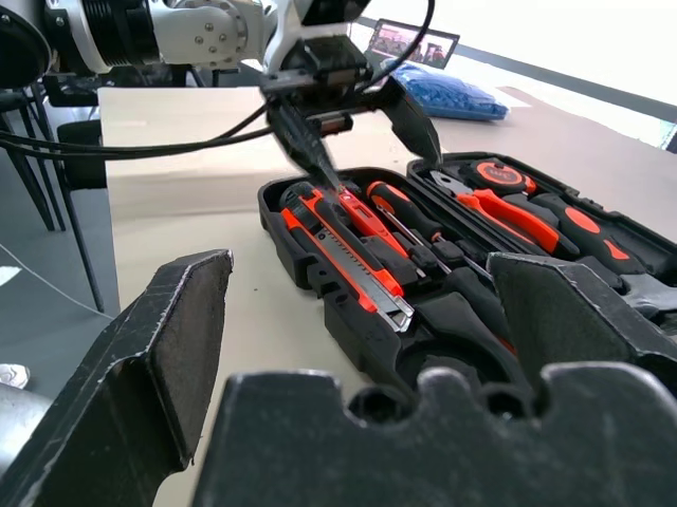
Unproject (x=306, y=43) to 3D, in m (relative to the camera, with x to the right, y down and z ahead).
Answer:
(-0.016, -0.125, 0.251)

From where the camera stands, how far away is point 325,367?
23.0 centimetres

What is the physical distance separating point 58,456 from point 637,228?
1.351ft

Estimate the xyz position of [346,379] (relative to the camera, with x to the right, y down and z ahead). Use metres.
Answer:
(0.007, 0.069, 0.224)

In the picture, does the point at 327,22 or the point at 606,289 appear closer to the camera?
the point at 606,289

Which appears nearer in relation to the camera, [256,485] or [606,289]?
[256,485]

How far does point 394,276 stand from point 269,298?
3.20 inches

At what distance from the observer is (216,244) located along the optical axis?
0.31 meters

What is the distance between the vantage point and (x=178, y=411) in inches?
2.54

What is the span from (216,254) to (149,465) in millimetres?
44

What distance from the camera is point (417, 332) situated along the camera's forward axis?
0.23m

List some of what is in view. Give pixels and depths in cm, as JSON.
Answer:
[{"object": "utility knife", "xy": [344, 258], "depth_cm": 26.6}]

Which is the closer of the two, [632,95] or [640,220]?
[640,220]

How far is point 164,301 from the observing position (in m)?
0.07

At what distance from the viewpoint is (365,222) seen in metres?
0.30

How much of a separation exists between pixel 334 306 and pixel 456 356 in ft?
0.23

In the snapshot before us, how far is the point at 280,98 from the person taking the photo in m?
0.26

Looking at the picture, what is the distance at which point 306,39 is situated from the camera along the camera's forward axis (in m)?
0.25
